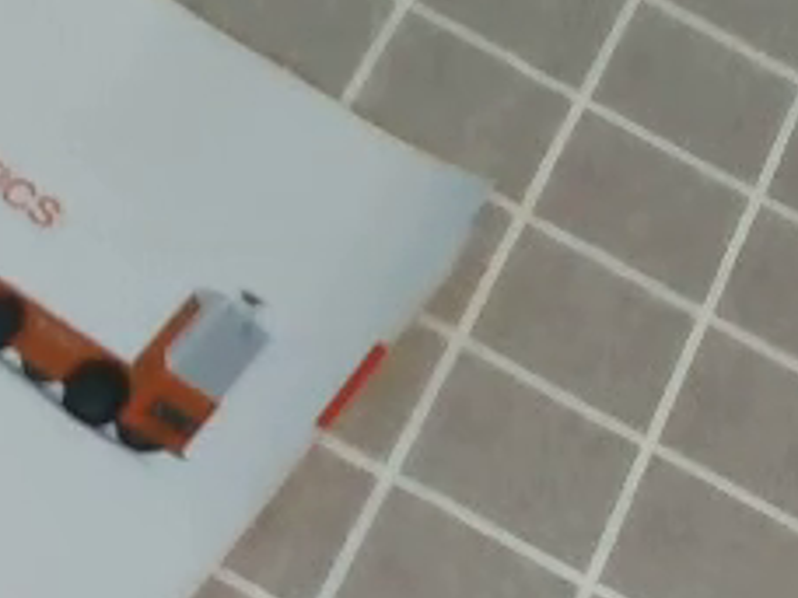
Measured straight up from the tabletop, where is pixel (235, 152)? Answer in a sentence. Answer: Measured up from the tabletop, pixel (235, 152) is at 0.0in.
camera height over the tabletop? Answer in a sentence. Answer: The lens's height over the tabletop is 15.2in.
